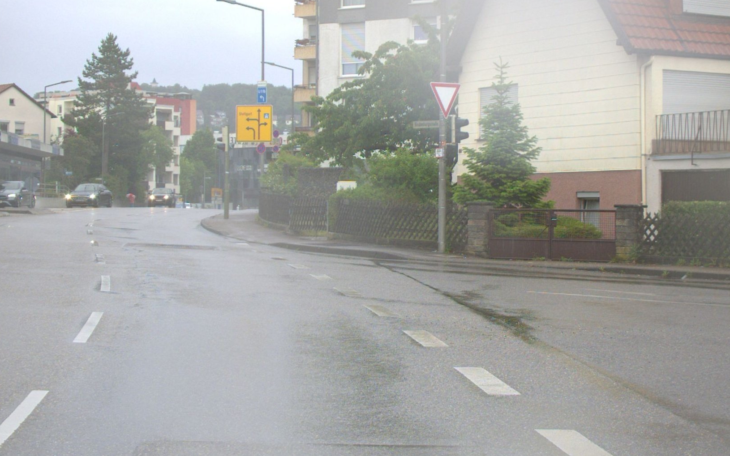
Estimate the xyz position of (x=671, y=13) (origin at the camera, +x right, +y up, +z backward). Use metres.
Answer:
(6.64, 4.63, -33.29)

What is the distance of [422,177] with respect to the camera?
119 ft

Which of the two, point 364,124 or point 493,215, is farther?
point 364,124

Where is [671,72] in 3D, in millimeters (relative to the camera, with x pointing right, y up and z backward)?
(6502, 3276, -32597)

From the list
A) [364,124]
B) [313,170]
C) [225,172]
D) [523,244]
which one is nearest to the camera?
[523,244]

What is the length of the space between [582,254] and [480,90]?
973 centimetres

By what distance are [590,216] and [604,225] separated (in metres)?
2.73

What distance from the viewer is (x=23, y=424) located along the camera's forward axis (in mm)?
9488

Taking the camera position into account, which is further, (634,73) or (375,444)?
(634,73)

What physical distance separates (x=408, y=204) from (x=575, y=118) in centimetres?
472

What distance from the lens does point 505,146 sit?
3189cm

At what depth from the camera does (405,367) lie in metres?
12.8

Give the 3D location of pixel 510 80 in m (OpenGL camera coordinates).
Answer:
(3.54, 3.57, -37.43)

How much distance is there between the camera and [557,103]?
3568 centimetres

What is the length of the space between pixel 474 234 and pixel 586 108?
4932mm

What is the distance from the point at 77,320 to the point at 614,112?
797 inches

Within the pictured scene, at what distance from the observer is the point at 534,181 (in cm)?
3202

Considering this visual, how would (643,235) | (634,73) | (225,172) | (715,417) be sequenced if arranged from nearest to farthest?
(715,417)
(643,235)
(634,73)
(225,172)

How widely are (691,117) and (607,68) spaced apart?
7.54ft

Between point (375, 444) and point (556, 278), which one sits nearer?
point (375, 444)

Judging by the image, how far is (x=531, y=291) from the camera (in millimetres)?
21198

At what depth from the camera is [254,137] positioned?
6238 cm

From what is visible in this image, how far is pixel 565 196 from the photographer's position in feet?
116
